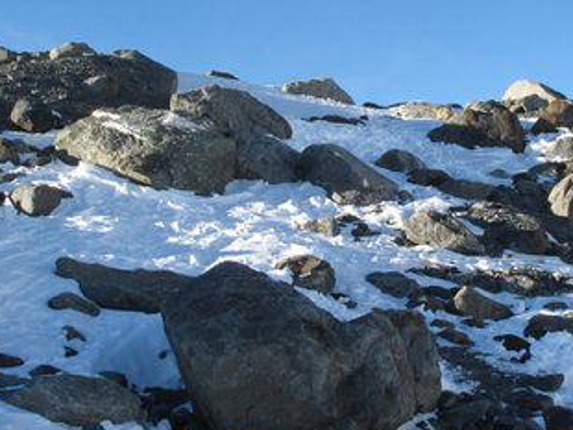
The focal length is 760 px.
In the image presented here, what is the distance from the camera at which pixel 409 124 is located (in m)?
26.3

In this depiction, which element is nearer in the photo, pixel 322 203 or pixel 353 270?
pixel 353 270

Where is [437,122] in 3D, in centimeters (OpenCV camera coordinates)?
(537, -328, 2640)

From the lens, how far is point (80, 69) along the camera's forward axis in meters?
24.3

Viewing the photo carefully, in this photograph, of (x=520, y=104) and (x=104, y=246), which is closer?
(x=104, y=246)

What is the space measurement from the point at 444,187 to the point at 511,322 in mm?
7392

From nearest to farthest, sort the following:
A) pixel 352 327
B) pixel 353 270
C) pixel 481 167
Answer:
pixel 352 327
pixel 353 270
pixel 481 167

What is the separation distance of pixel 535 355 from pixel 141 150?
10415 millimetres

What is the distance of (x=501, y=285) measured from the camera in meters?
14.2

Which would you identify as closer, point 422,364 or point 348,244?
point 422,364

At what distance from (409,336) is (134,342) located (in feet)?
12.4

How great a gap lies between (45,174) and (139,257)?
14.1 feet

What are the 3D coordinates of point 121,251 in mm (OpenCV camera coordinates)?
(-2957, 645, 14660)

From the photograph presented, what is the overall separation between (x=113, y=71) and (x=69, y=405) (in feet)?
55.8

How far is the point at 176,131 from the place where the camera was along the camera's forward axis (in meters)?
18.8

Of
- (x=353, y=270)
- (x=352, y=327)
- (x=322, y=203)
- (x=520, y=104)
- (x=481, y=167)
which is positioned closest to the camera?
(x=352, y=327)

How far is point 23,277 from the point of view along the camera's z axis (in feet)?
42.7

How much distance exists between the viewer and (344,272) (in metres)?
14.3

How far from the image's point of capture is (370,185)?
61.1 ft

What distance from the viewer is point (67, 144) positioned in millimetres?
18895

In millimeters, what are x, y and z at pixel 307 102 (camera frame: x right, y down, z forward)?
(906, -4516, 30316)

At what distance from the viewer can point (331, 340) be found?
30.6 feet

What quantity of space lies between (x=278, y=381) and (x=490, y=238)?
8906mm
